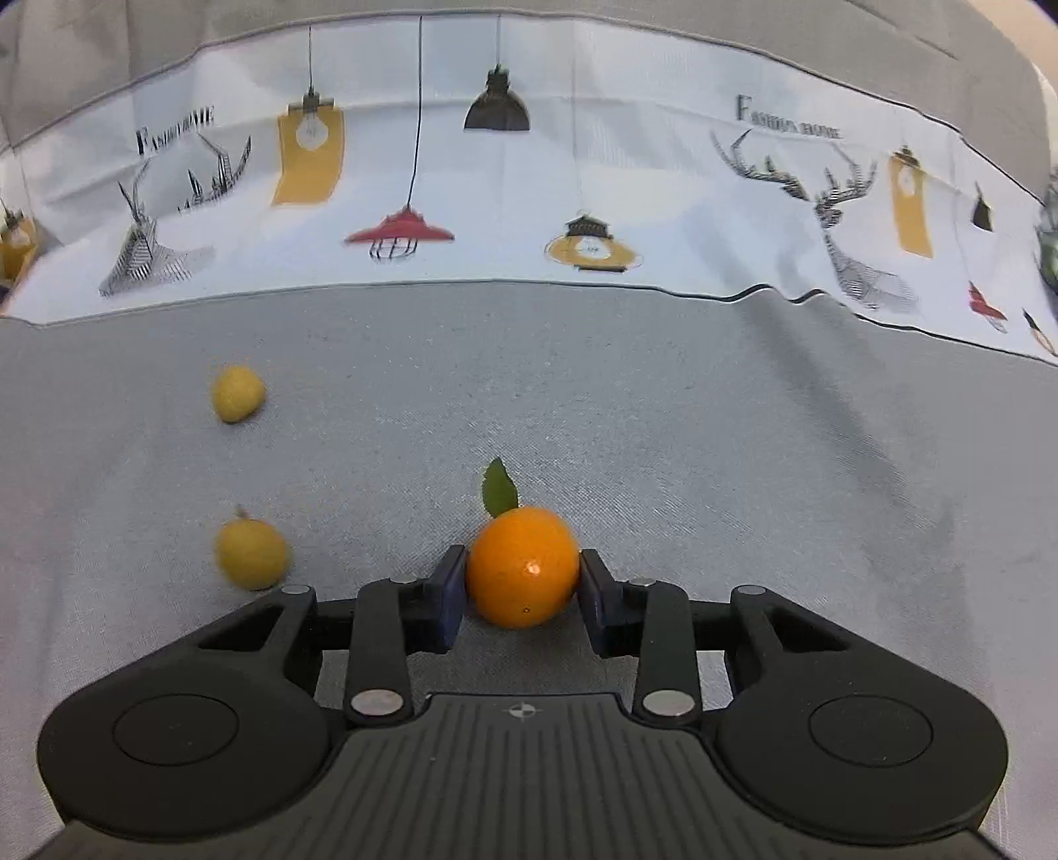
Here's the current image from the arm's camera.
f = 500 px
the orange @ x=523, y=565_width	1.3 inches
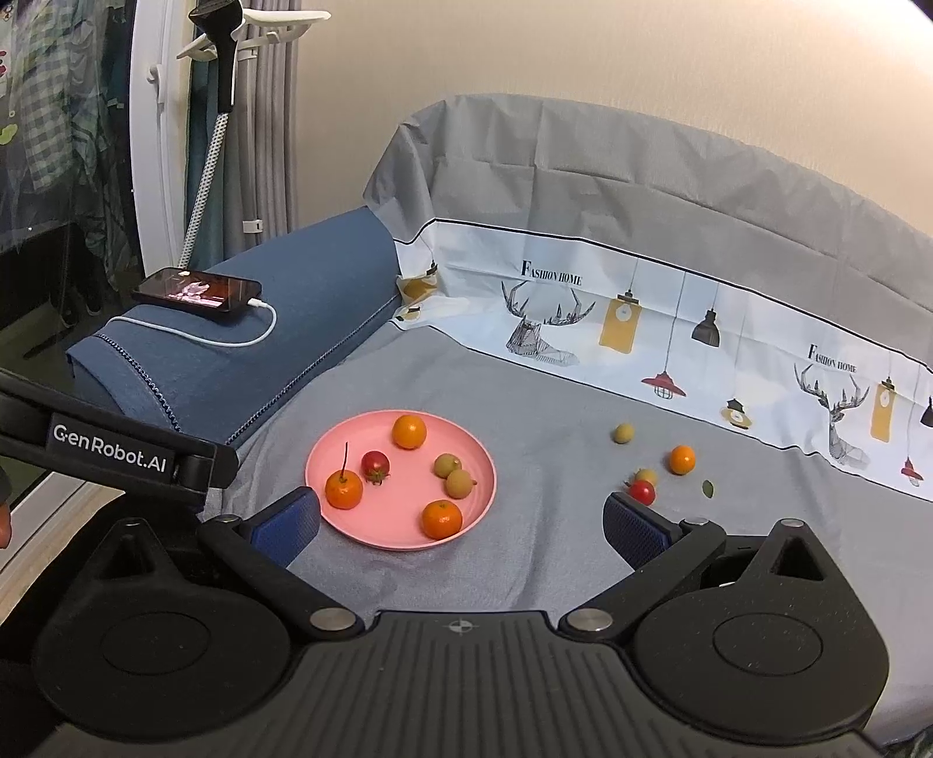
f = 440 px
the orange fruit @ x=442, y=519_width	1.6 inches
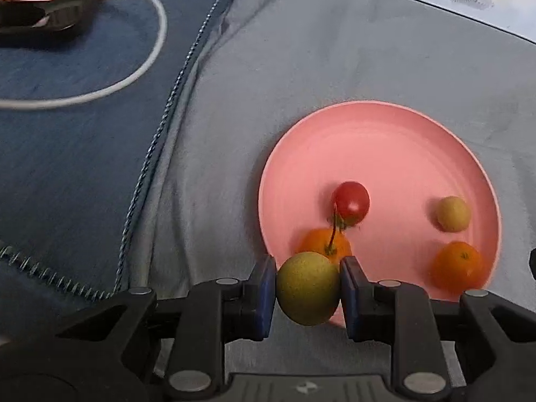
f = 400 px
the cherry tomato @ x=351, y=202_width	1.1 inches
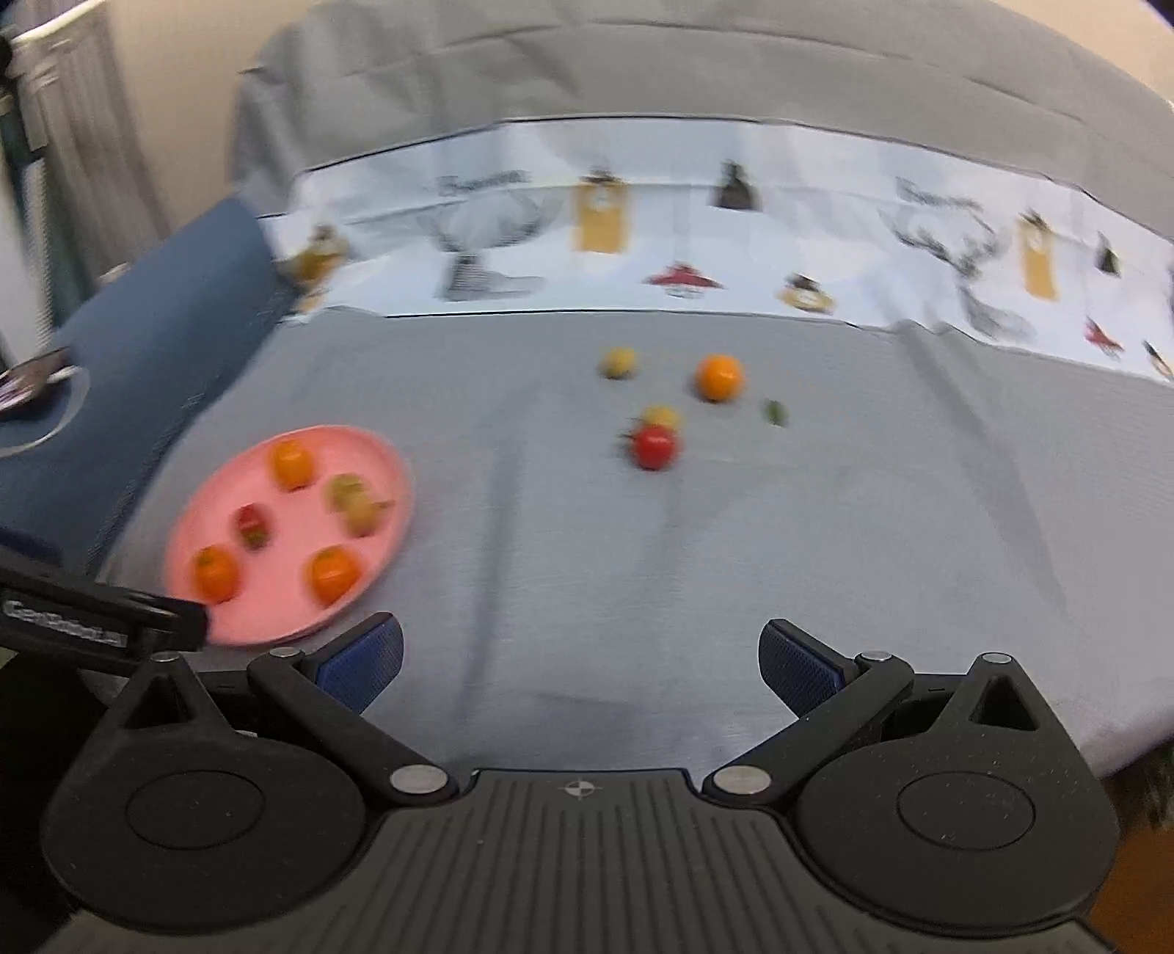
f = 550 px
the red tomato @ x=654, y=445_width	1.3 inches
